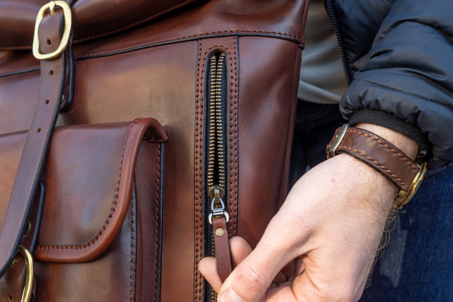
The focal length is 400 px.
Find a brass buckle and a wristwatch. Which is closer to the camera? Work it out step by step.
Brass buckle: at (25, 289), depth ≈ 27.9 cm
Wristwatch: at (380, 159), depth ≈ 23.4 cm
Compare the depths: 23.4 < 27.9
Answer: wristwatch
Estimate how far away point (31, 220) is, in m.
0.292
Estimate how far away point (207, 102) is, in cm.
27.6
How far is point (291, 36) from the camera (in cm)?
26.8
